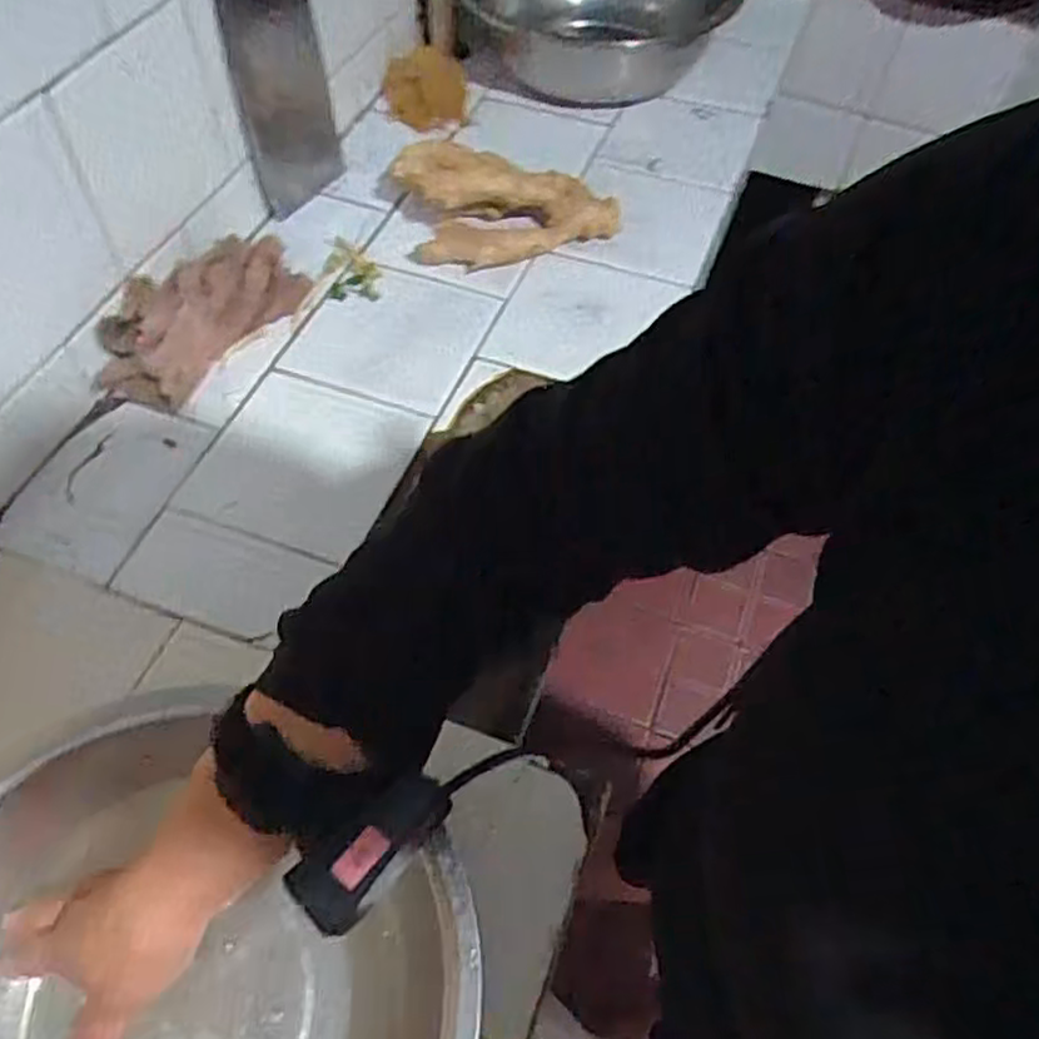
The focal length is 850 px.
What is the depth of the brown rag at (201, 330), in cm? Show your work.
Edge pixels: (100, 389), (279, 239)
Physical size ~ 19.2 cm
Size in pixels = sqrt((279 - 100)**2 + (389 - 239)**2) = 234 px
Depth = focal length * physical size / size in pixels = 850 * 19.2 / 234 = 69.7 cm
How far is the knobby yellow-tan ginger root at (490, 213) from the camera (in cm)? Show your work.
Edge pixels: (388, 180), (621, 213)
Physical size ~ 21.8 cm
Size in pixels = sqrt((621 - 388)**2 + (213 - 180)**2) = 235 px
Depth = focal length * physical size / size in pixels = 850 * 21.8 / 235 = 78.9 cm
